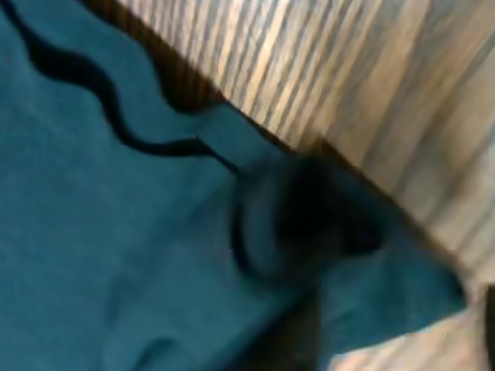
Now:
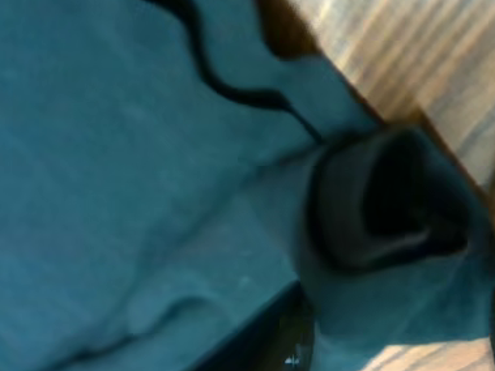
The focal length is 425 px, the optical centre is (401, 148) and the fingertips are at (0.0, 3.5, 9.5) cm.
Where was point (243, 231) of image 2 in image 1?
[190, 269]
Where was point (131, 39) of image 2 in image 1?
[59, 118]
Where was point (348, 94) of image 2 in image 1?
[257, 132]
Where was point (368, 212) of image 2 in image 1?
[283, 229]
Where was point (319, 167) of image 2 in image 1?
[238, 198]
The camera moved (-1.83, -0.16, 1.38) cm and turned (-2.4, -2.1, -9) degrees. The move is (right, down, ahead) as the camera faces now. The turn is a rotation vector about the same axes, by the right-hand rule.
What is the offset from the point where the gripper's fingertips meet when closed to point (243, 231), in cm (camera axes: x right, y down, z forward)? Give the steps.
Match in image 1: (190, 269)
Lens distortion: small
Without the rotation = (190, 269) rotated by (2.4, 2.1, 9) degrees = (196, 216)
Shift in x = 196 - 243 = -47 px
Pixels from centre = 196 - 401 = -205 px
Depth = (focal length * move right - pixels from centre * move ahead) / shift = (425 * (-1.83) - (-205) * 1.38) / (-47) = (-777.75 - (-282.9)) / (-47) = -494.85 / (-47) = 10.5 cm
Right of the camera = (x - centre x) * depth / focal length = (243 - 401) * 10.5 / 425 = -3.9 cm
Down from the camera = (y - centre y) * depth / focal length = (231 - 148) * 10.5 / 425 = 2.1 cm
Offset = (right, down, depth) - fingertips = (-3.9, 2.1, 10.5) - (0.0, 3.5, 9.5) = (-3.9, -1.4, 1.0) cm
Between the fingers? maybe
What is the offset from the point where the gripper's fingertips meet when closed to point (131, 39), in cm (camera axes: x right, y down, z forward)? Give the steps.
Match in image 1: (59, 118)
Lens distortion: small
Without the rotation = (59, 118) rotated by (2.4, 2.1, 9) degrees = (92, 50)
Shift in x = 92 - 131 = -39 px
Pixels from centre = 92 - 401 = -309 px
Depth = (focal length * move right - pixels from centre * move ahead) / shift = (425 * (-1.83) - (-309) * 1.38) / (-39) = (-777.75 - (-426.42)) / (-39) = -351.33 / (-39) = 9.0 cm
Right of the camera = (x - centre x) * depth / focal length = (131 - 401) * 9.0 / 425 = -5.7 cm
Down from the camera = (y - centre y) * depth / focal length = (39 - 148) * 9.0 / 425 = -2.3 cm
Offset = (right, down, depth) - fingertips = (-5.7, -2.3, 9.0) - (0.0, 3.5, 9.5) = (-5.7, -5.8, -0.5) cm
Between the fingers? no
